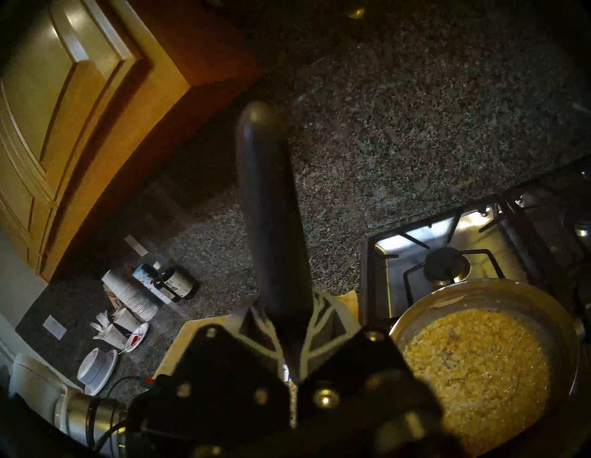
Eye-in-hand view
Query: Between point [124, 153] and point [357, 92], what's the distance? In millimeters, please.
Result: 426 mm
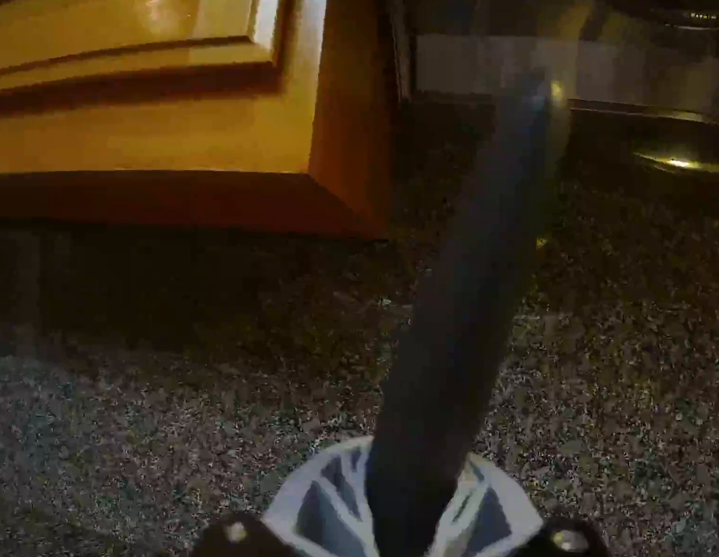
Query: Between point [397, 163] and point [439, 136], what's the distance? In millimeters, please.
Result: 58 mm
